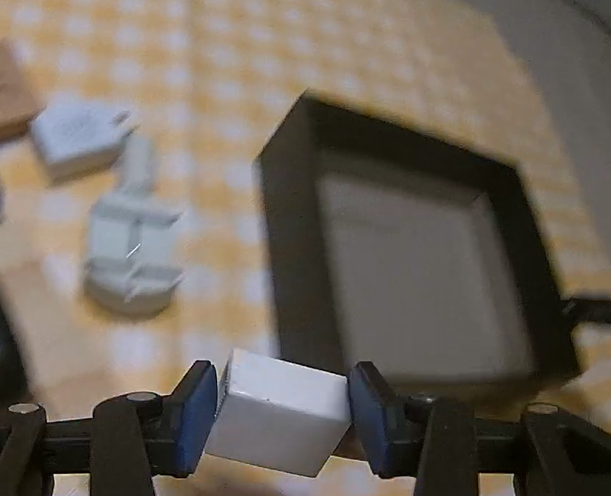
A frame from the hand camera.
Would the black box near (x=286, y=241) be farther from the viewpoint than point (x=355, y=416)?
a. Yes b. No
a
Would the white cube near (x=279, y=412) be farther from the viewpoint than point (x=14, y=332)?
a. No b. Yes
a
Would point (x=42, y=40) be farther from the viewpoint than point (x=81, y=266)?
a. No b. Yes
b
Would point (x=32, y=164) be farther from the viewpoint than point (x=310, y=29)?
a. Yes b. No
b
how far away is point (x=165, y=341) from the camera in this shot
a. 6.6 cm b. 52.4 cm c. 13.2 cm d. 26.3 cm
d
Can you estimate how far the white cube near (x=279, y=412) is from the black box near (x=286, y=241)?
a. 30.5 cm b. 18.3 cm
b
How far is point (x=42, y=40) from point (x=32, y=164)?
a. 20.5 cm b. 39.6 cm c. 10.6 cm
c
